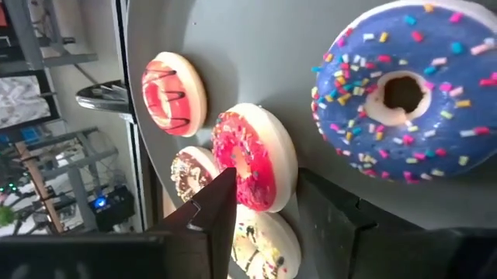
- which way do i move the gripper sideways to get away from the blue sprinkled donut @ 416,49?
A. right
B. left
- B. left
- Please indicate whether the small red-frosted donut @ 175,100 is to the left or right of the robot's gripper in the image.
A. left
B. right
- A. left
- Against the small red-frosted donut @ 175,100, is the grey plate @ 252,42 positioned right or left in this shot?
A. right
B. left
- A. right
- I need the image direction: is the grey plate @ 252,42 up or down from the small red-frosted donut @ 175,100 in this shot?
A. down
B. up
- B. up
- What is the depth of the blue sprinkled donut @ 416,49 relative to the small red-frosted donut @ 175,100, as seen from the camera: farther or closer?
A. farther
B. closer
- B. closer
